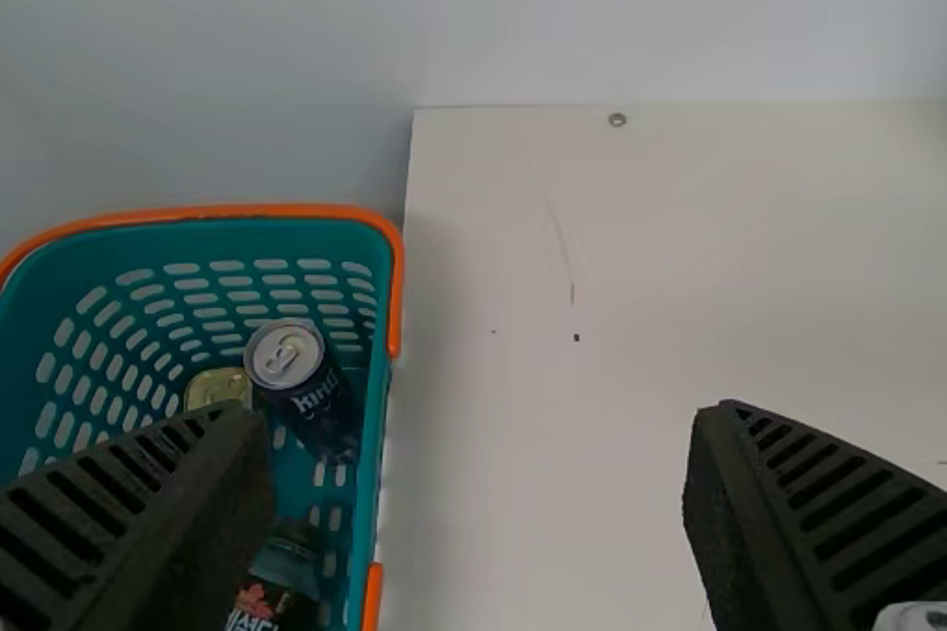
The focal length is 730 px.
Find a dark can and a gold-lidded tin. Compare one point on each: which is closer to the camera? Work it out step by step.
Dark can: at (294, 368), depth ~ 48.7 cm
Gold-lidded tin: at (223, 385), depth ~ 59.4 cm
Comparison: 48.7 < 59.4
Closer: dark can
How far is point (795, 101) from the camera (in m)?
0.60
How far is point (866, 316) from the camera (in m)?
0.51
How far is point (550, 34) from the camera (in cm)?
54.7
